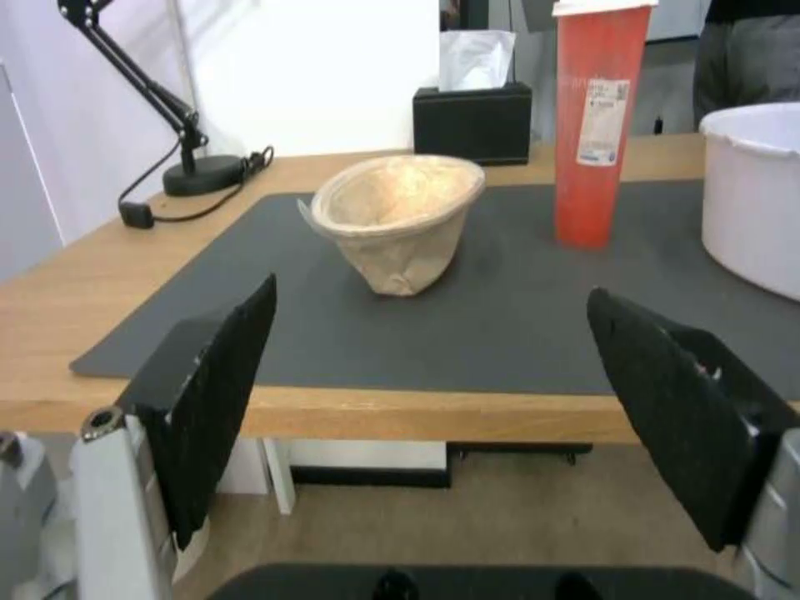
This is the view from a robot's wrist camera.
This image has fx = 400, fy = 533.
Grasp planning: width of the white label?
A: 3.7 centimetres
B: 13.3 centimetres
C: 7.0 centimetres
Answer:
A
What depth does the camera see the white label at?
A: 224.8 centimetres
B: 66.4 centimetres
C: 36.1 centimetres
D: 122.2 centimetres
Answer:
C
I'm trying to tell which is farther from the camera, the red drink cup or the beige paper bowl.
A: the red drink cup
B: the beige paper bowl
Answer:
B
